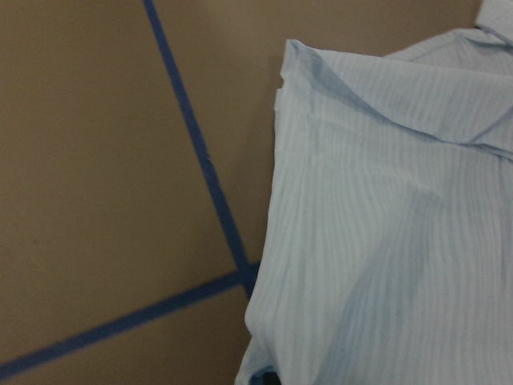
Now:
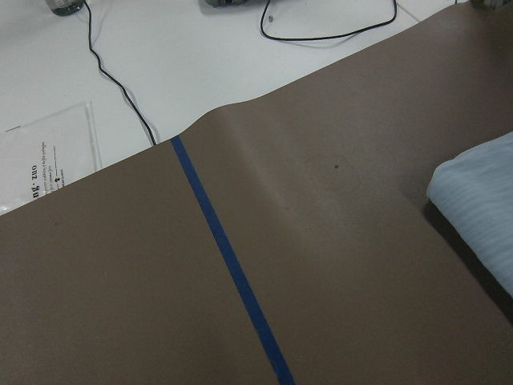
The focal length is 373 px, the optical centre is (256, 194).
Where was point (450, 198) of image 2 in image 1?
out of view
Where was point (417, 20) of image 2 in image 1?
out of view
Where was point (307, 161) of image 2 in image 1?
out of view
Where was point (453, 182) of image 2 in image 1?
out of view
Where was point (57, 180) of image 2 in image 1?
out of view
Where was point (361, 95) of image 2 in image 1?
out of view
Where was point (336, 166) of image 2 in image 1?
out of view
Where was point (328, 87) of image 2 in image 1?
out of view
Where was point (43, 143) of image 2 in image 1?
out of view
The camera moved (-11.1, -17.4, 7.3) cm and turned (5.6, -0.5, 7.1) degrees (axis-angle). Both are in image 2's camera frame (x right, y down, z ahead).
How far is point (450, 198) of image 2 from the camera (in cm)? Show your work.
In image 1: out of view, so can't triangulate
Depth by eye ≈ 28.9 cm
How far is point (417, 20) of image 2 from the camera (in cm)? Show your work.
In image 1: out of view, so can't triangulate
Depth by eye ≈ 57.3 cm
